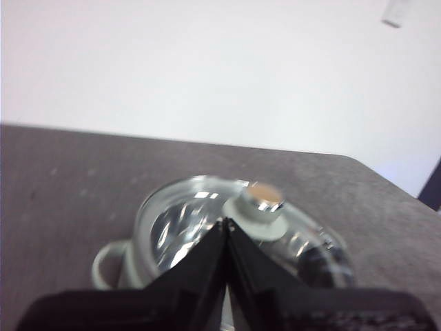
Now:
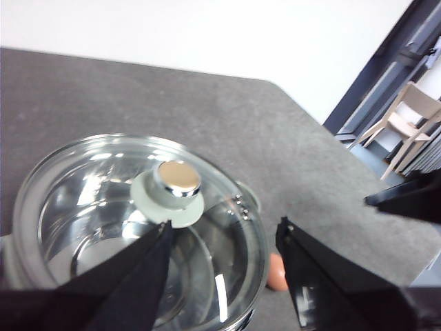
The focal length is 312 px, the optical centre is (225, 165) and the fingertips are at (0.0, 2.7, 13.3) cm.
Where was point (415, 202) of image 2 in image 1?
out of view
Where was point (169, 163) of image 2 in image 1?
[255, 187]
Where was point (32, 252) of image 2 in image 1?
[147, 253]
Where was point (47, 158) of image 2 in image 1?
[156, 192]
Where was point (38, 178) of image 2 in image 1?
[150, 206]
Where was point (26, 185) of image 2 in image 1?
[141, 211]
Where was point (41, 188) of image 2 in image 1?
[152, 212]
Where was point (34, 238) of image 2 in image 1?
[148, 245]
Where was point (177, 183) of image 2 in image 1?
[262, 198]
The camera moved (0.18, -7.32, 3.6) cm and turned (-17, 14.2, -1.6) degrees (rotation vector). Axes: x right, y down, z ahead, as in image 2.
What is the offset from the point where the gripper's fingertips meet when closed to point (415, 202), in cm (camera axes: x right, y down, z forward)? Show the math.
Same point in image 1: out of view, so can't triangulate
Estimated depth: about 31.3 cm
Right of the camera: about 18.8 cm
Down from the camera: about 3.6 cm
From the fingertips = (right, down, depth) - fingertips = (18.8, 3.6, 31.3) - (0.0, 2.7, 13.3) = (18.8, 0.9, 18.0) cm
Would closing now pinch that exact spot? no
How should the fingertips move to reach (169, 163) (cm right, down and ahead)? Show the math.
Same point in image 1: (255, 187)
Lens distortion: small
With the camera's turn undone = (255, 187) rotated by (17, -14.2, 1.6) degrees = (177, 92)
Disparity in y = 92 - 163 = -71 px
Pixels from centre = 92 - 165 = -73 px
Depth = (focal length * move down - pixels from centre * move ahead) / disparity = (312 * (-7.32) - (-73) * 3.6) / (-71) = (-2283.84 - (-262.8)) / (-71) = -2021.04 / (-71) = 28.5 cm
Right of the camera = (x - centre x) * depth / focal length = (169 - 225) * 28.5 / 312 = -5.1 cm
Down from the camera = (y - centre y) * depth / focal length = (163 - 165) * 28.5 / 312 = -0.2 cm
From the fingertips = (right, down, depth) - fingertips = (-5.1, -0.2, 28.5) - (0.0, 2.7, 13.3) = (-5.1, -2.9, 15.2) cm
Would closing now pinch that exact spot? no
